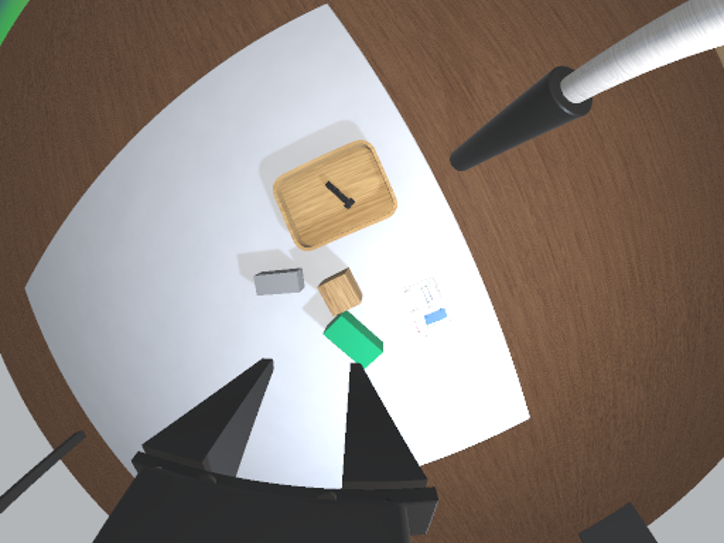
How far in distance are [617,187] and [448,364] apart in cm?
132.8

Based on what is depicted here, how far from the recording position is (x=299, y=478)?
0.539 m

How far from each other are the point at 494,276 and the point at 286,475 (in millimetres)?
1037

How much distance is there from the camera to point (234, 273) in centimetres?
45.9

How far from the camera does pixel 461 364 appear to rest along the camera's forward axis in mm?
462

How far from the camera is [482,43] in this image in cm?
98.7

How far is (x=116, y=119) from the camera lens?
114.5 cm

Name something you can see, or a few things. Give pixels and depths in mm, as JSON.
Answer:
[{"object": "tray", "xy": [325, 209], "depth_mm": 428}, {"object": "block", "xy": [340, 292], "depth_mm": 404}]

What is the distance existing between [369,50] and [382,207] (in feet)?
3.355

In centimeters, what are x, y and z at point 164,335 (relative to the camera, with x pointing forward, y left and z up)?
(49.5, 37.7, -12.3)

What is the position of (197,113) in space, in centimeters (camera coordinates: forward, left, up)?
(41.3, 27.4, 26.2)

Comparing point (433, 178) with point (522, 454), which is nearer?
point (433, 178)

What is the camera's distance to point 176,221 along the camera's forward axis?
450 millimetres

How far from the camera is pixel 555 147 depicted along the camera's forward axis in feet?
3.455

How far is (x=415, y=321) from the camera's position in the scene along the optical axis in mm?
453

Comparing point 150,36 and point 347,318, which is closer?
point 347,318

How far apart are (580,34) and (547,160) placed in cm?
77.7

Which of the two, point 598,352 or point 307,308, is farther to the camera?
point 598,352
